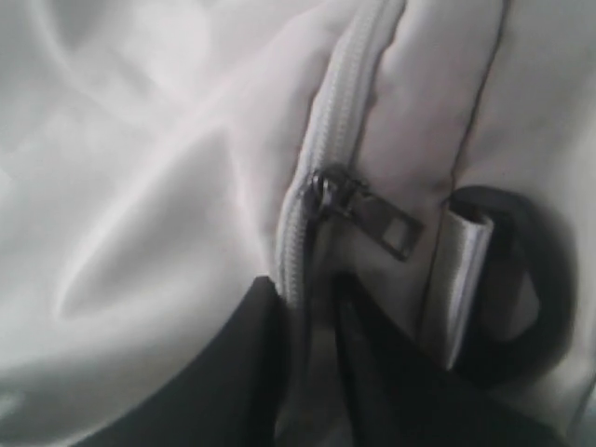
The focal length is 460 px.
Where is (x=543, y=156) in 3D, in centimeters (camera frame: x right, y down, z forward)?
(6.3, -1.2, 11.9)

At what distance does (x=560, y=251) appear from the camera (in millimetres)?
115

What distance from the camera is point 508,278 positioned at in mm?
117

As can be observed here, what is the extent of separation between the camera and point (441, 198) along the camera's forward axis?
0.12m

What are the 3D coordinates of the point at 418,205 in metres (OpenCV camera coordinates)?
(0.032, 0.001, 0.122)

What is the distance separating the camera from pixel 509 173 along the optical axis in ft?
0.40

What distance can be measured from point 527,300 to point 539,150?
0.04 m

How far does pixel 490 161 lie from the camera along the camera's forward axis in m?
0.12

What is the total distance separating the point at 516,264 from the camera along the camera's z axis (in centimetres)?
11.6

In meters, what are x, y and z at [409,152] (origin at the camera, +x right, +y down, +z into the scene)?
(0.029, -0.013, 0.119)

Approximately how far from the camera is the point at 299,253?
112 millimetres

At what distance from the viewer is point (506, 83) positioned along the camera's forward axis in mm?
120

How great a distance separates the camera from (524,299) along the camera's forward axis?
11.7cm
